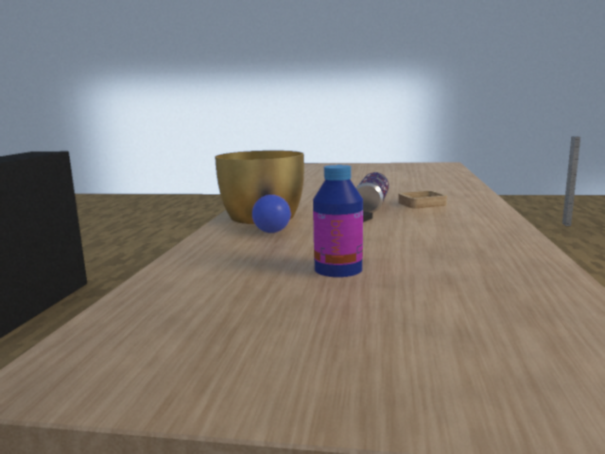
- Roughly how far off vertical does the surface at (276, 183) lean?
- 5°
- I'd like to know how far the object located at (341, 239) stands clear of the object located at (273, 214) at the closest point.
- 138 mm
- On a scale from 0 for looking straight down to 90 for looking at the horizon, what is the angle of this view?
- 76°
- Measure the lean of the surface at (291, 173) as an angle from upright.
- 2°
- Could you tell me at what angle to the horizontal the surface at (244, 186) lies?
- 84°
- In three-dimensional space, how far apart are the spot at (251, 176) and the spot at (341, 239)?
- 266 mm
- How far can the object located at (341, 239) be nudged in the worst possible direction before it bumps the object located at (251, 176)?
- 199 mm
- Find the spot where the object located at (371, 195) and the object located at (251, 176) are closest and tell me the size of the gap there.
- 85 mm
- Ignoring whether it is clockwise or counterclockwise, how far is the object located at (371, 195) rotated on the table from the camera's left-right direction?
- 76°
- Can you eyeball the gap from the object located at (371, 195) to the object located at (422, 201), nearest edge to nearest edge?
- 21 mm
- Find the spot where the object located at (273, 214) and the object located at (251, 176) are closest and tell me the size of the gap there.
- 14 mm
